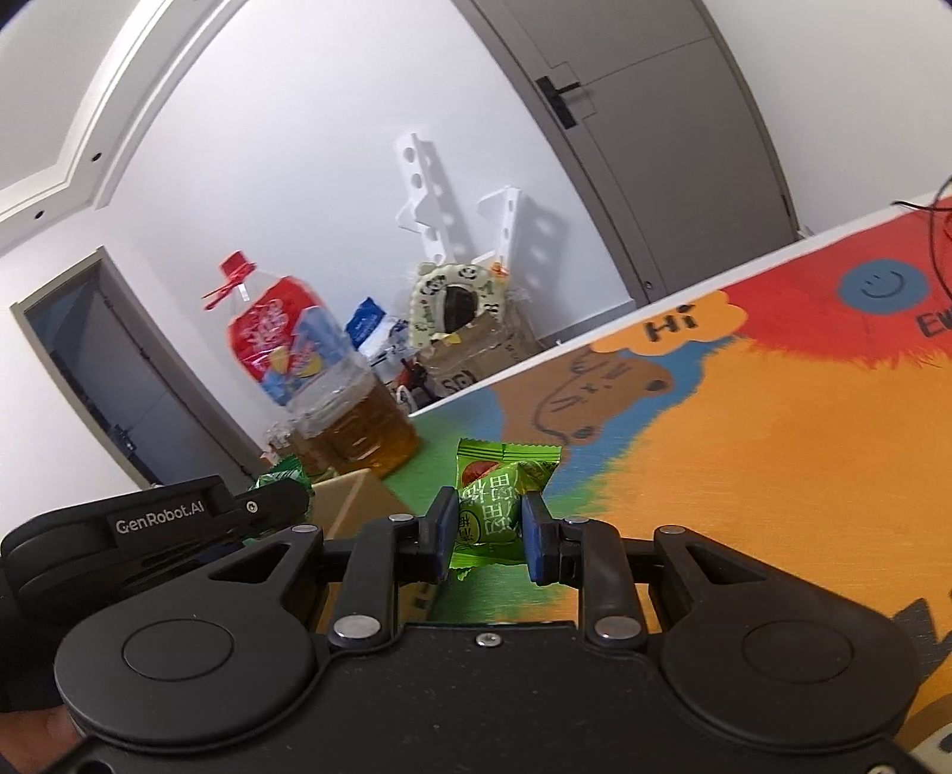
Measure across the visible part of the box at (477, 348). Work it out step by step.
Actual span: about 44.2 cm
Edges: (429, 373), (527, 324)
Apparent span = sqrt((527 - 429)^2 + (373 - 324)^2) = 110 px
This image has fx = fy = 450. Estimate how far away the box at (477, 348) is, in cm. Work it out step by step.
Depth = focal length * actual span / apparent span = 450 * 44.2 / 110 = 180.8 cm
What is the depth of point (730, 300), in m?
0.374
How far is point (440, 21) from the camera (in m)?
1.263
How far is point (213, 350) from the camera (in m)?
2.358
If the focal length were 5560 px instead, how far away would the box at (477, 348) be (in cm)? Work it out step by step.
Depth = focal length * actual span / apparent span = 5560 * 44.2 / 110 = 2234.1 cm
